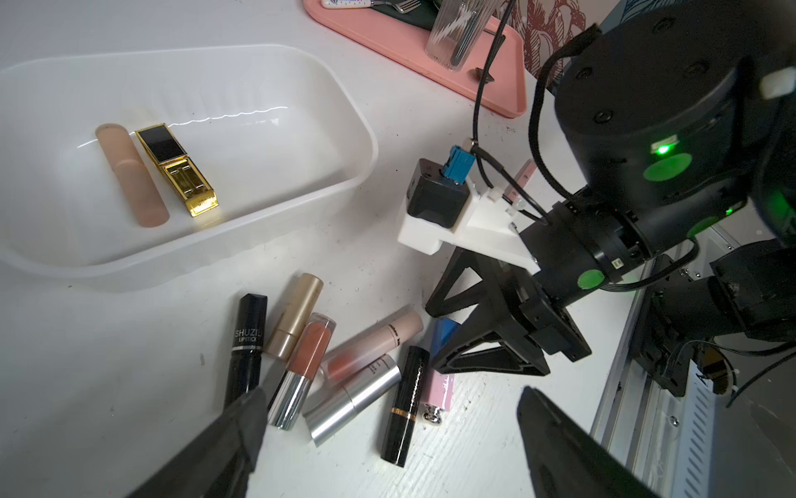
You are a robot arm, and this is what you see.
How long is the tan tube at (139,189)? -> 9.2 cm.
